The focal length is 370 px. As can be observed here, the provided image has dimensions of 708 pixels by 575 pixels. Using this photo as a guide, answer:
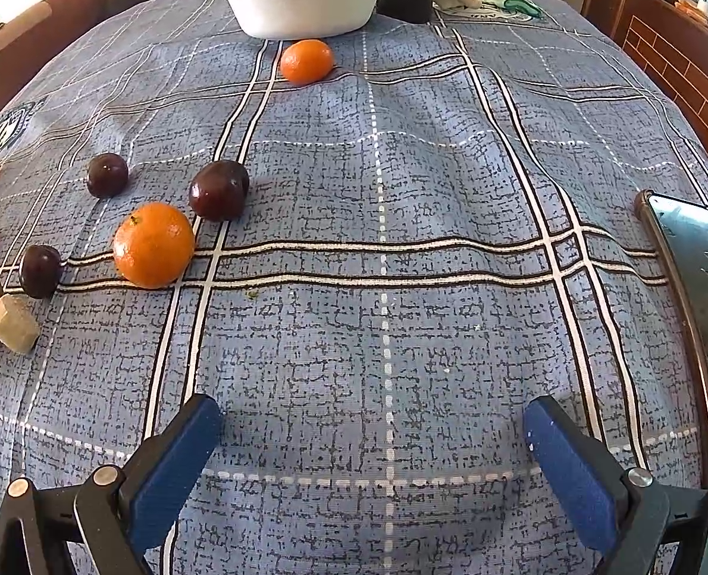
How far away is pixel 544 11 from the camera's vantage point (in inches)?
12.57

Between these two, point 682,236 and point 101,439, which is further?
point 682,236

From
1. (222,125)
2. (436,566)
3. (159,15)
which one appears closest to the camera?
(436,566)

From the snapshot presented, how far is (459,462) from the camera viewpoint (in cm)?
9.7

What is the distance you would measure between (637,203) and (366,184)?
0.142 metres

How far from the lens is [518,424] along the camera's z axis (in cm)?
10.2

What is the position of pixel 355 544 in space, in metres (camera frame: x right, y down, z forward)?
(0.000, 0.073, 0.086)

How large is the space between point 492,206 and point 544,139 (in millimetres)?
65

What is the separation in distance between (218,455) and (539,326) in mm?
118

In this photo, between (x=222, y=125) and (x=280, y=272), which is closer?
(x=280, y=272)

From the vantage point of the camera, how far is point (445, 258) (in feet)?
0.450

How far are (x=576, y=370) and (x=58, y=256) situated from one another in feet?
0.767

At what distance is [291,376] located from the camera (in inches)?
4.63

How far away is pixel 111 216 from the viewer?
162mm

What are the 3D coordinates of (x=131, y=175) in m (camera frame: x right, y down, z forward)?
(-0.132, -0.066, 0.179)

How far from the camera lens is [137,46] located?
32.5 centimetres

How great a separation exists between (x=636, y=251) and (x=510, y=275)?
2.96 inches

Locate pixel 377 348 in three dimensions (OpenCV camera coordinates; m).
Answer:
(0.008, 0.020, 0.121)

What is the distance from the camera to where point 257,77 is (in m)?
0.227

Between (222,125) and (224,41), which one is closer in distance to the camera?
(222,125)

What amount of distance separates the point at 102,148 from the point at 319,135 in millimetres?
162

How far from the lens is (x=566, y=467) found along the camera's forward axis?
0.236 ft

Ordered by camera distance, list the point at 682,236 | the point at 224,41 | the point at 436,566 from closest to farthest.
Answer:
the point at 436,566, the point at 682,236, the point at 224,41
